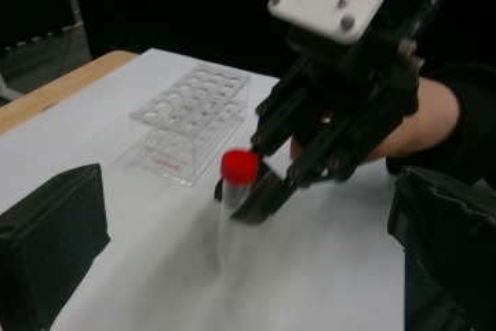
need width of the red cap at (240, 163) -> About 2.1 cm across.
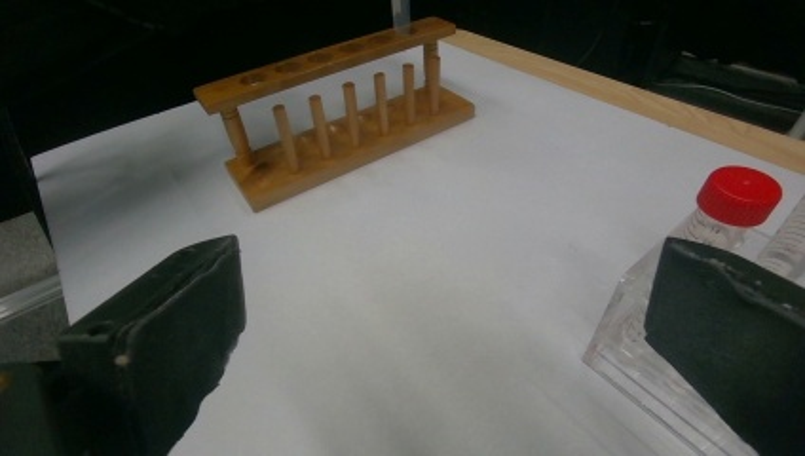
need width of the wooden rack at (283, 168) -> About 10.4 cm across.
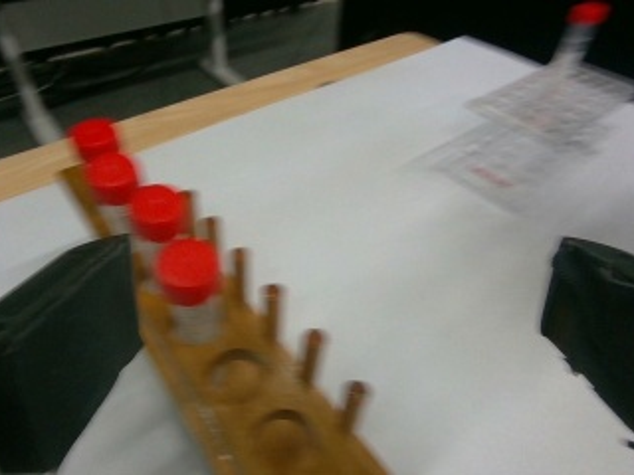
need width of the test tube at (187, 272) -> About 1.8 cm across.
